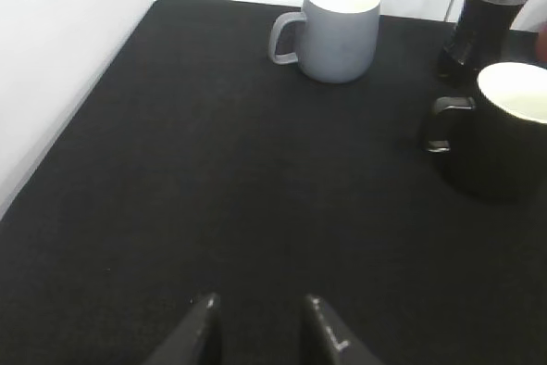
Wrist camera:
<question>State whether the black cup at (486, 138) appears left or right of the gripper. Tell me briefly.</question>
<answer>Hmm, right.</answer>
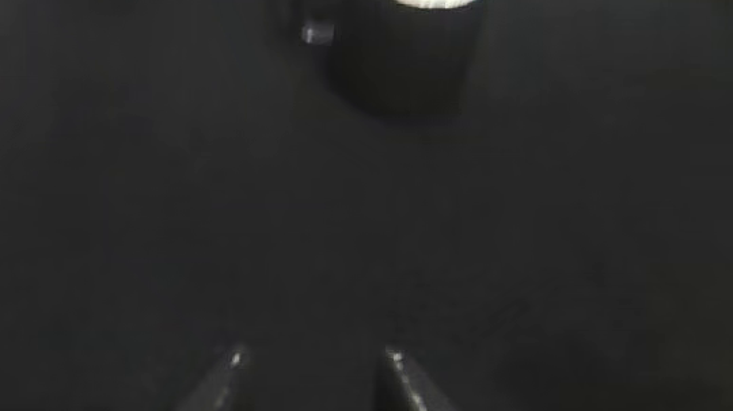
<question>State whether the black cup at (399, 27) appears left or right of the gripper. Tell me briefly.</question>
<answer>Hmm, right.</answer>
